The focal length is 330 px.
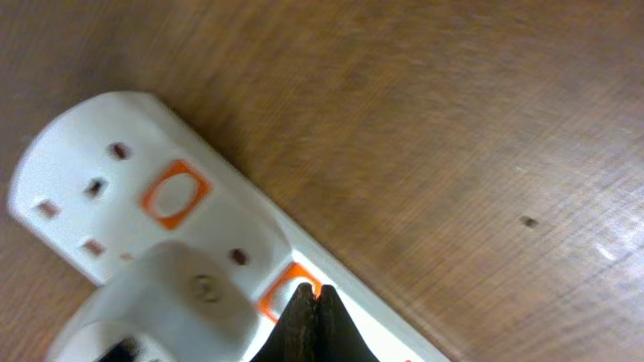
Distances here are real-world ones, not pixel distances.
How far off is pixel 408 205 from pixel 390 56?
0.055 meters

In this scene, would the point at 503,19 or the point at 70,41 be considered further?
the point at 70,41

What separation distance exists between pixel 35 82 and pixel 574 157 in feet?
0.712

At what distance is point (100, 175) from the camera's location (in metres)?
0.118

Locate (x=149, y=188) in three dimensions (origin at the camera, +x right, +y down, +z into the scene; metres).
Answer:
(-0.061, 0.003, 0.117)

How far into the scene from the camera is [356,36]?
0.378 ft

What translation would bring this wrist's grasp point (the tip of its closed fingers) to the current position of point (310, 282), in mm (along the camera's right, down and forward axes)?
(-3, 1, 21)

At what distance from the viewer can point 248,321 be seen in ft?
0.341

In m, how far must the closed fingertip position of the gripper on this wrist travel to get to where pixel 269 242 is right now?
0.030

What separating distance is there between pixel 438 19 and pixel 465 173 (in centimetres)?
5.5

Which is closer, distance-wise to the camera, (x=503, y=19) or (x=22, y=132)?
(x=503, y=19)

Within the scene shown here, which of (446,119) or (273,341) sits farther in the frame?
(446,119)

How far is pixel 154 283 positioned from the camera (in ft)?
0.305

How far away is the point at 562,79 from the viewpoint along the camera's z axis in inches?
4.24

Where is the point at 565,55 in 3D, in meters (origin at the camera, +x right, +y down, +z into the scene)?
(0.081, -0.041, 0.106)

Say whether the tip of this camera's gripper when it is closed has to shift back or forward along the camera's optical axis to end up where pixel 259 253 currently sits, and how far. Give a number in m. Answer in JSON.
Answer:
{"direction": "forward", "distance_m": 0.020}

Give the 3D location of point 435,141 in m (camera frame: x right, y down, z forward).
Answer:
(0.042, -0.014, 0.119)

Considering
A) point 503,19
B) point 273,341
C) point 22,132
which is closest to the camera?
point 273,341

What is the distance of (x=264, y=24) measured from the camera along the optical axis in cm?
11.9

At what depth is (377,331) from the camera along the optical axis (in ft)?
0.389

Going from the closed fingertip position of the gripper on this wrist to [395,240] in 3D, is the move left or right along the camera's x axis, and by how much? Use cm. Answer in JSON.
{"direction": "right", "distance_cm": 3.1}

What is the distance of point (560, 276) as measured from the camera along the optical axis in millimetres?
122

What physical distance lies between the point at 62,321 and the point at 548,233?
23.3 centimetres

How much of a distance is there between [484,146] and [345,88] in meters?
0.054

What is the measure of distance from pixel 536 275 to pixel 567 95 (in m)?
0.067

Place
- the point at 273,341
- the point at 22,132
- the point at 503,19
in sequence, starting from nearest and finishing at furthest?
the point at 273,341
the point at 503,19
the point at 22,132

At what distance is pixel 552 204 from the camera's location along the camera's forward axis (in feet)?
0.384
